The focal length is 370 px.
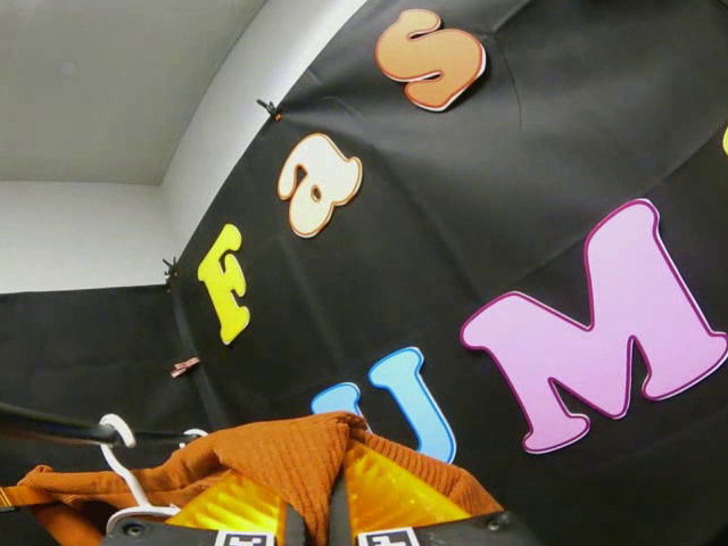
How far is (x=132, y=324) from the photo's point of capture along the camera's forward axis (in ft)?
3.72

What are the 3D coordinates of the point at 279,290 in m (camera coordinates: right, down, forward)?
(-0.209, 0.050, 0.886)

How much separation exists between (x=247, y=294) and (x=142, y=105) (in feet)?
6.25

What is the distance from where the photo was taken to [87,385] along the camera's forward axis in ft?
2.95

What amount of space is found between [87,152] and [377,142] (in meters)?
2.32

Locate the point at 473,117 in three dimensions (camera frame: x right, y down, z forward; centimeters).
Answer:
(20.1, -30.3, 56.6)

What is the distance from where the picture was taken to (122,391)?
0.95 meters

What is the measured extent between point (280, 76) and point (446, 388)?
1702 millimetres

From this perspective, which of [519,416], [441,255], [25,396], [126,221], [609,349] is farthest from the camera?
[126,221]

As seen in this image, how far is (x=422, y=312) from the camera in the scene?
0.64m

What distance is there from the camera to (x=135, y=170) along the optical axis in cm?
223.8

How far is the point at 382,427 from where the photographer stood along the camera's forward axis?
680 mm

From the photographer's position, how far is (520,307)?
1.706ft

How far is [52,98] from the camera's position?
131.3 cm

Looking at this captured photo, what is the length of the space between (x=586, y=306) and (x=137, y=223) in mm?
2527

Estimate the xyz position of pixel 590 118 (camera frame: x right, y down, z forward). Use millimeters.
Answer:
(363, -261, 434)

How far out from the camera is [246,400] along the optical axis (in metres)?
0.98

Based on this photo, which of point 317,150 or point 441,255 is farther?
point 317,150

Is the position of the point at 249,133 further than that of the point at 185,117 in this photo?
No

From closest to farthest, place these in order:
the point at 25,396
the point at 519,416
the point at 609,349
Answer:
the point at 609,349 → the point at 519,416 → the point at 25,396

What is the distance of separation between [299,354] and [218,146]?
5.331 feet

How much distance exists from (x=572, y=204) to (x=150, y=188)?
9.130 ft

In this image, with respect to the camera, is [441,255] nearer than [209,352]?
Yes
